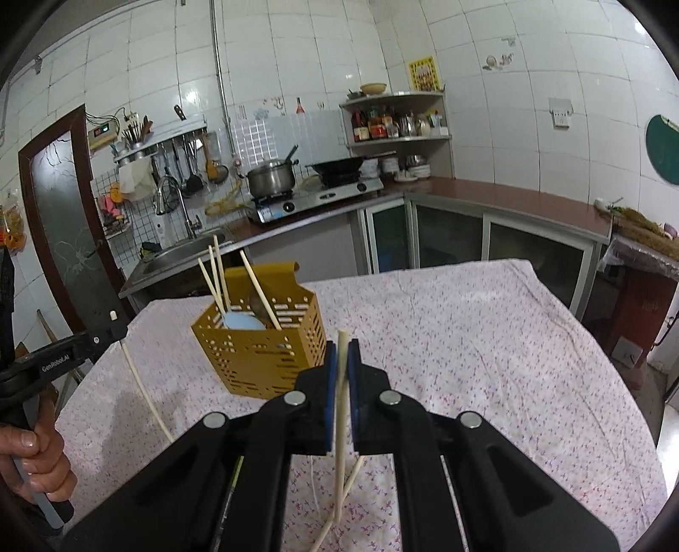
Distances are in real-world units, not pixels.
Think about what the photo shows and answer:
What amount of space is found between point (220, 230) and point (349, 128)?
3.862 feet

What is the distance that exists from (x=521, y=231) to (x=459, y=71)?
1194 millimetres

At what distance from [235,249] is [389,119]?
136.1cm

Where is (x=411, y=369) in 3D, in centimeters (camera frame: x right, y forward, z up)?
(10.0, 34.4, -12.6)

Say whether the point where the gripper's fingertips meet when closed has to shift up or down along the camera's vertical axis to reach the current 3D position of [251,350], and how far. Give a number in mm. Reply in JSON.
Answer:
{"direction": "down", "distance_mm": 46}

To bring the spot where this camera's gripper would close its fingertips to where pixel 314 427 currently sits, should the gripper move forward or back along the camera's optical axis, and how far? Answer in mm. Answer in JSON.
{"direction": "back", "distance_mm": 59}

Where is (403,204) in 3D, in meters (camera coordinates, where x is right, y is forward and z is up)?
(0.356, 1.423, 0.431)

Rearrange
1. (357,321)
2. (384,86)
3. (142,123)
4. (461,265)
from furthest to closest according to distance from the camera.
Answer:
(384,86) → (142,123) → (461,265) → (357,321)

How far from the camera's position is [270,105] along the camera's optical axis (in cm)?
137.5

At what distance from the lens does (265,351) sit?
0.284m

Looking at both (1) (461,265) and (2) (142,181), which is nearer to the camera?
(1) (461,265)

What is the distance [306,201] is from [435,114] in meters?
1.153

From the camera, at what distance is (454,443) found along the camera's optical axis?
63 millimetres

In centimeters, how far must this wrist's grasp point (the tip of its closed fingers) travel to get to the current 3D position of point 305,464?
21.0

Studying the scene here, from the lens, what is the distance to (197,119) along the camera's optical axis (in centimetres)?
115.6

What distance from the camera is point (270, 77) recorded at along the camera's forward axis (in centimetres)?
129.0

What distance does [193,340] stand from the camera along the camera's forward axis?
0.467 metres

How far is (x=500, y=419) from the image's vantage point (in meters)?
0.237

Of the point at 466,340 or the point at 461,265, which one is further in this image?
the point at 461,265

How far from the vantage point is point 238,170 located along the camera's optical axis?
1.368m

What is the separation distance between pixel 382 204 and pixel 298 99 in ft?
3.152

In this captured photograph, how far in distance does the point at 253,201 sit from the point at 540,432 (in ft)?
4.676

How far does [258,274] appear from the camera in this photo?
1.067 ft

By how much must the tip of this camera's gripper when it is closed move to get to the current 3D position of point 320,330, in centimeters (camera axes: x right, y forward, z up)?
(-2.7, 20.2, -2.9)

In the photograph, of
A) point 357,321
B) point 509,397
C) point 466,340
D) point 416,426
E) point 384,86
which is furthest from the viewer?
point 384,86

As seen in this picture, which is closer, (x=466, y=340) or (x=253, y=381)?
(x=253, y=381)

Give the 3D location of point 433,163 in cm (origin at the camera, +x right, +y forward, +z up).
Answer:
(69.6, 175.2, 87.4)
